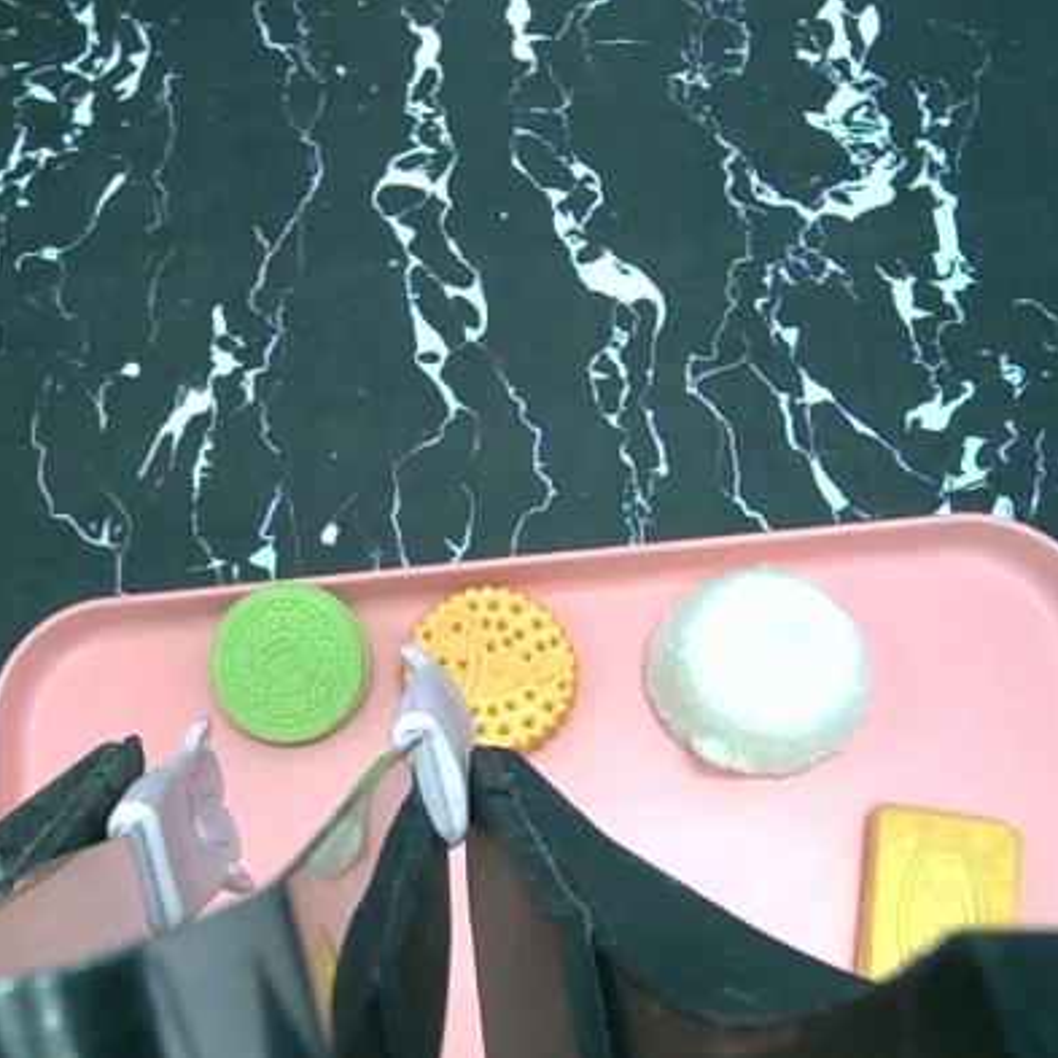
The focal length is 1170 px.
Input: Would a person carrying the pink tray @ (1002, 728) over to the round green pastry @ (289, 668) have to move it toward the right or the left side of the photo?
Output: left
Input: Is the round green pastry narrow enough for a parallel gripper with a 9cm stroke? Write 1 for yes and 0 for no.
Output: 1
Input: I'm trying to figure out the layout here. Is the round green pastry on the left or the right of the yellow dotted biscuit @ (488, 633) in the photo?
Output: left
